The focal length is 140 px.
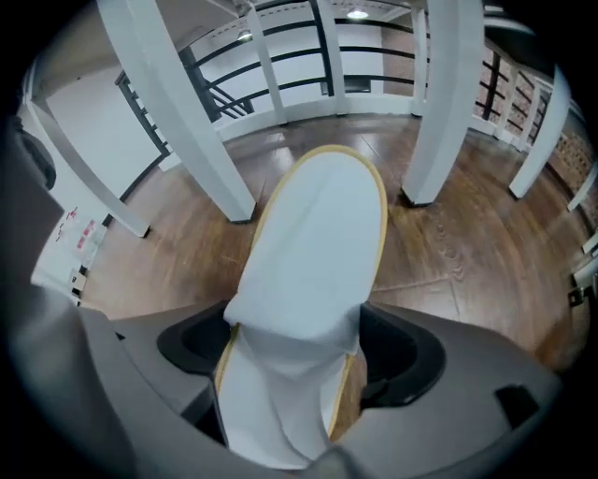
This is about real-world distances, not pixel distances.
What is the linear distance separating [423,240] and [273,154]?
531 mm

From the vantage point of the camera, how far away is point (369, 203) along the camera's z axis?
99 millimetres

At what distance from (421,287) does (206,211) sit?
529mm

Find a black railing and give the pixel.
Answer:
(280, 57)

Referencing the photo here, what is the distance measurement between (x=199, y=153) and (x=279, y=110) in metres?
0.771

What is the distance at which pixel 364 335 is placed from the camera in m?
0.070

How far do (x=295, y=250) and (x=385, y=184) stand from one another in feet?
1.048

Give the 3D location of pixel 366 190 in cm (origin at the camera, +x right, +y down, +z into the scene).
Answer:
(5.5, -3.5, 9.9)

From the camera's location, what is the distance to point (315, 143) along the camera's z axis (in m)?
0.475

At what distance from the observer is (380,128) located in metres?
0.486

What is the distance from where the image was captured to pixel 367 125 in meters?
0.519

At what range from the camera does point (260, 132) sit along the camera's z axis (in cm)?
73.3

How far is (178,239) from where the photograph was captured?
0.339 metres

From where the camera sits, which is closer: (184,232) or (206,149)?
(206,149)

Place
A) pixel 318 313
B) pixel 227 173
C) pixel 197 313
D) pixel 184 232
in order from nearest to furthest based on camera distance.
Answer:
1. pixel 197 313
2. pixel 318 313
3. pixel 227 173
4. pixel 184 232

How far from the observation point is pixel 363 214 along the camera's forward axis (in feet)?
0.320

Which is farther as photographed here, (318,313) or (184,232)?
(184,232)

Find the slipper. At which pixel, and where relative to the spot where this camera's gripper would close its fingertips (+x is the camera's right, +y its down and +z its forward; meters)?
(319, 242), offset (0.023, -0.049, -0.013)

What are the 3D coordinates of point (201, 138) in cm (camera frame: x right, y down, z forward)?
(-13.6, -14.0, 15.7)
